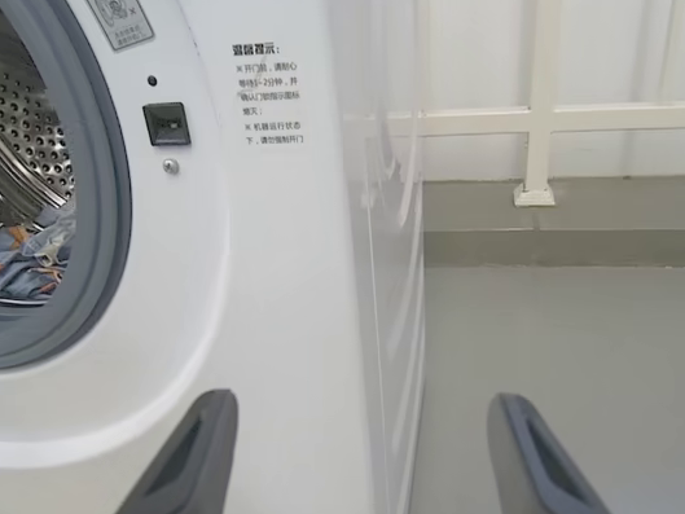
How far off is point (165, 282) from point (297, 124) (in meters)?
0.138

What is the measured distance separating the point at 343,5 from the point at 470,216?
91.0 cm

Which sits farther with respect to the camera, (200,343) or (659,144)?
(659,144)

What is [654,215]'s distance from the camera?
1.129 meters

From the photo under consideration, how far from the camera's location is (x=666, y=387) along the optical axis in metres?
0.810

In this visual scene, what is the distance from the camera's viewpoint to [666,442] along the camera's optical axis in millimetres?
720

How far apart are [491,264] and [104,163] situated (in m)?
0.911

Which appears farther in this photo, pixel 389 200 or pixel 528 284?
pixel 528 284

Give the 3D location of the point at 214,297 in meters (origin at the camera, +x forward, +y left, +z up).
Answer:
(0.371, 0.074, -0.024)

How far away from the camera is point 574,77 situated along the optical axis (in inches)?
44.34

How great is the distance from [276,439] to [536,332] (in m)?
0.651

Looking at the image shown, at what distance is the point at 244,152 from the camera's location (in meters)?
0.315

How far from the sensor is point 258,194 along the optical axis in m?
0.326

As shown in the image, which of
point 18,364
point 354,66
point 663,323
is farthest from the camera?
point 663,323

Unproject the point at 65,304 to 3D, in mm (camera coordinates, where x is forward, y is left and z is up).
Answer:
(401, 175, -31)

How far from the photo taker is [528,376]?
2.824ft

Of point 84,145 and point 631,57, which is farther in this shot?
point 631,57

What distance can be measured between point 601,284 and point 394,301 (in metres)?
0.714

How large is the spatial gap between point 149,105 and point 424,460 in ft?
1.776

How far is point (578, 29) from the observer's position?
1.090m

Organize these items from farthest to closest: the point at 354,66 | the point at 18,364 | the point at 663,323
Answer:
the point at 663,323
the point at 18,364
the point at 354,66

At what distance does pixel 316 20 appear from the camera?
0.283 metres

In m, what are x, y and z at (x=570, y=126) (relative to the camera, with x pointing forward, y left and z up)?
(1.128, -0.397, 0.225)
